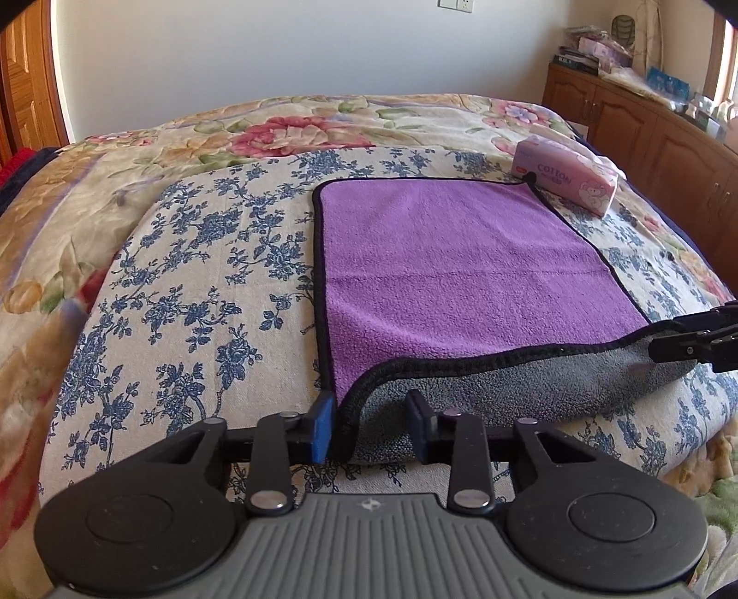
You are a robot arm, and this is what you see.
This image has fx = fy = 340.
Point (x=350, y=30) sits 1.126 meters from the camera.
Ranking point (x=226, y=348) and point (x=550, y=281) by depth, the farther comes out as point (x=550, y=281).
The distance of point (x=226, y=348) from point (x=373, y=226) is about 0.174 meters.
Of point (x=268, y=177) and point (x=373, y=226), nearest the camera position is point (x=373, y=226).
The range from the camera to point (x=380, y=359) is 0.203 meters.
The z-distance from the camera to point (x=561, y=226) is 0.347 meters.
